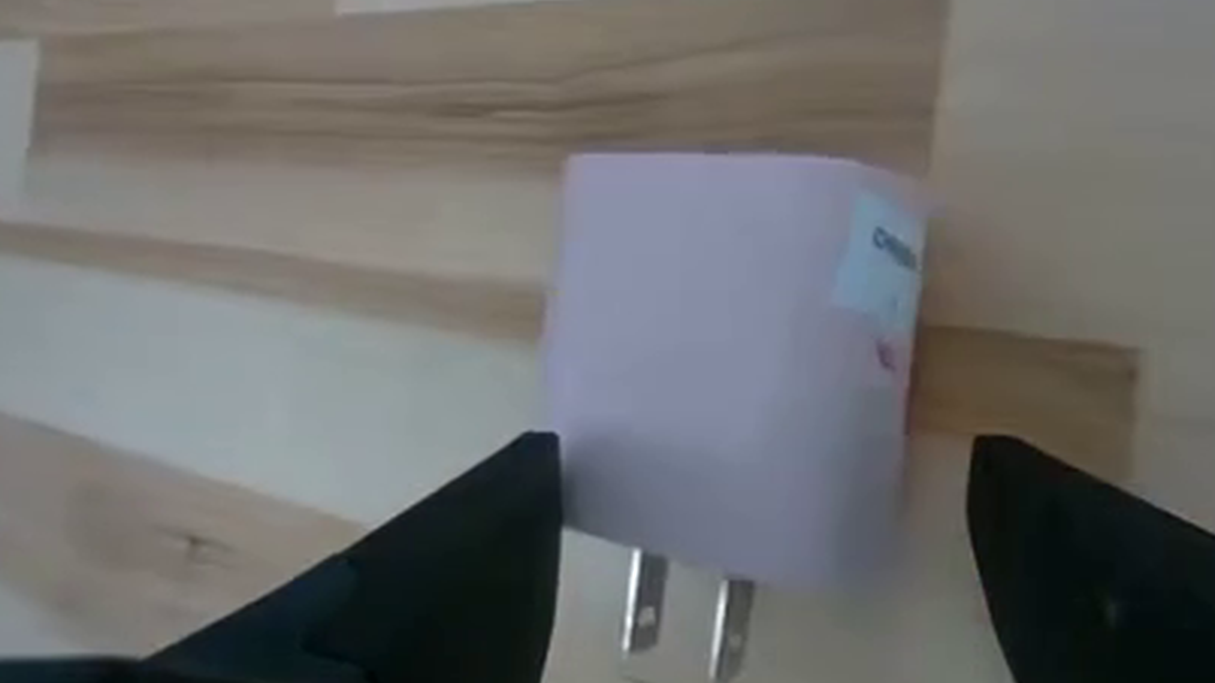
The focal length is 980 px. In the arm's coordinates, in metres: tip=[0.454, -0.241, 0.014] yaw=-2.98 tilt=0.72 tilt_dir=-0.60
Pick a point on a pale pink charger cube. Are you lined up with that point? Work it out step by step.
Pale pink charger cube: at (726, 391)
Where the gripper would land if lowered vertically: (778, 483)
Offset right in the picture ≈ 0.002 m
Offset up in the picture ≈ 0.010 m
Picture right, in the arm's axes = (cos(yaw), sin(yaw)) = (cos(-2.98), sin(-2.98)) = (-0.987, -0.161)
Picture up, in the arm's axes = (-sin(yaw), cos(yaw)) = (0.161, -0.987)
Move = offset right · picture right + offset up · picture up = 0.002 · (-0.987, -0.161) + 0.010 · (0.161, -0.987) = (0.000, -0.010) m
Goal = tip + move = (0.454, -0.241) + (0.000, -0.010) = (0.454, -0.251) m
Length of the move = √(0.000² + (-0.010)²) = 0.010 m
Lined up (within 0.02 m)? 0.010 < 0.02, so yes
